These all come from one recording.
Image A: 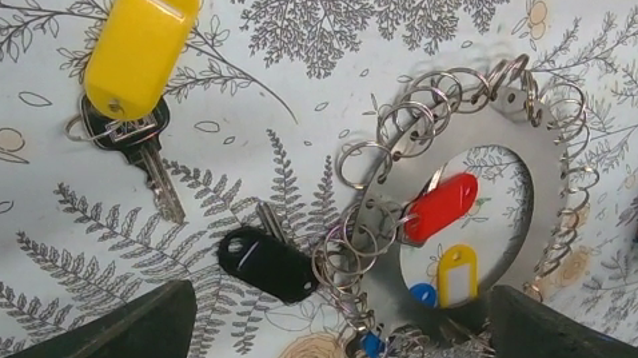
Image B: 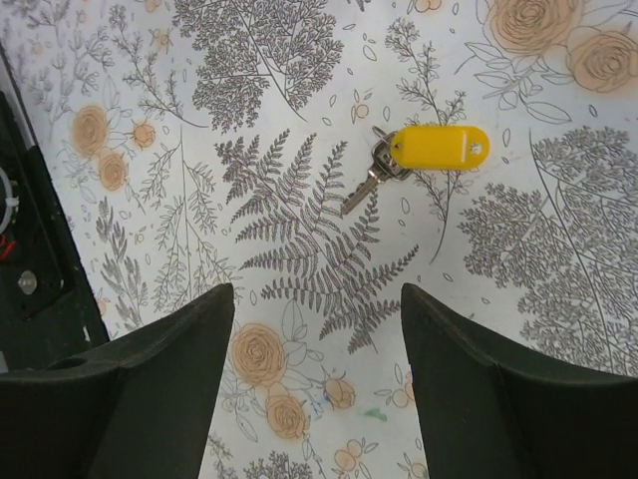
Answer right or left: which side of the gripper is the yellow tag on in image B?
right

